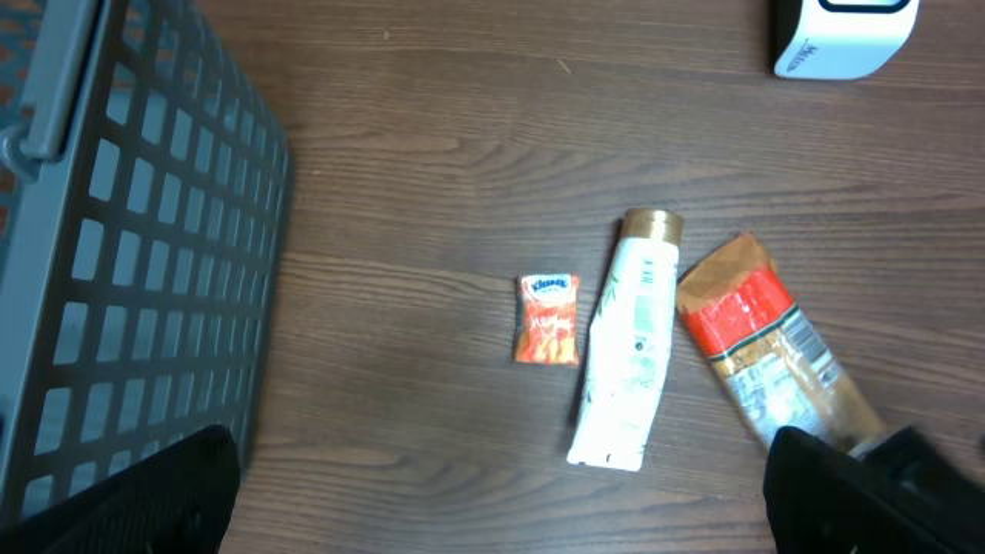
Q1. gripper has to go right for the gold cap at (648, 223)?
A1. yes

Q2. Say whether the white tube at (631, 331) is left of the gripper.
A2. no

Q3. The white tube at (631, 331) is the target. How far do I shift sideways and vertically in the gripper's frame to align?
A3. 4.3 in to the right and 5.5 in down

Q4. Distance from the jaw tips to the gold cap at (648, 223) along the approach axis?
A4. 12.4 in

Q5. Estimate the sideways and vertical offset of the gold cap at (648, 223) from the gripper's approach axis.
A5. 5.0 in to the right and 2.7 in down

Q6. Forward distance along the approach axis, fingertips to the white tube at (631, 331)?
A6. 10.5 in

